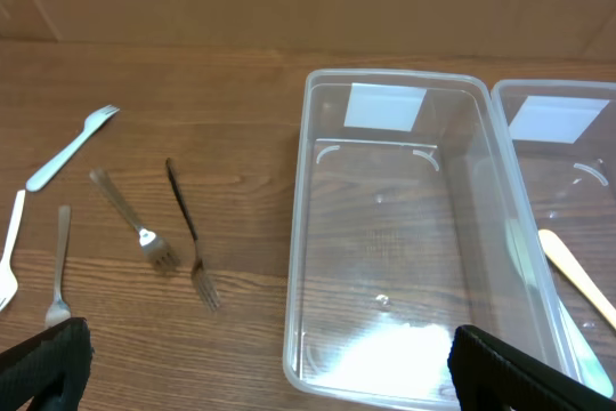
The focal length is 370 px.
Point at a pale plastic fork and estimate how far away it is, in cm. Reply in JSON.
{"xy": [103, 114], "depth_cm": 50.1}
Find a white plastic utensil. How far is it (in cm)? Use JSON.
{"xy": [557, 250], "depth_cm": 37.1}
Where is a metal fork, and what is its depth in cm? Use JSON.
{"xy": [159, 252], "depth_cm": 39.3}
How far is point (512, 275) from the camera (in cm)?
30.0
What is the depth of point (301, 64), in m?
0.558
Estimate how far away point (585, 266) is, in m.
0.372
